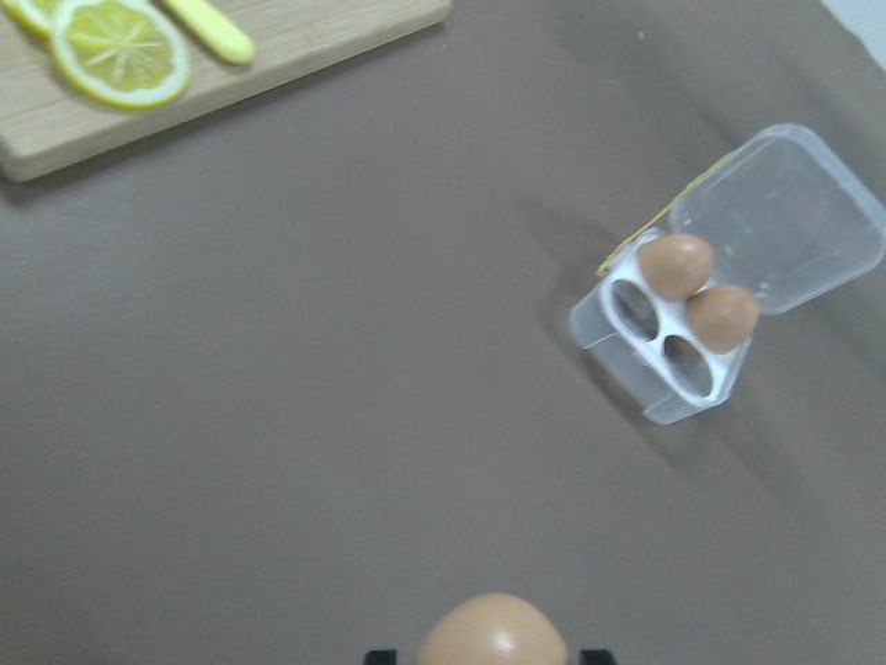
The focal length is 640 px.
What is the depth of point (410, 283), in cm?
35.4
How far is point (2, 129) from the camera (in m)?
0.258
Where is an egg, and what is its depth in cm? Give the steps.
Location: (496, 629)
Edge pixels: (432, 628), (555, 628)
Apparent size = 555 − 432 = 123 px
Actual size ≈ 3.1 cm
Distance from the camera = focal length × actual size ÷ apparent size = 640 × 3.1 ÷ 123 = 16.1 cm
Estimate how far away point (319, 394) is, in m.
0.290
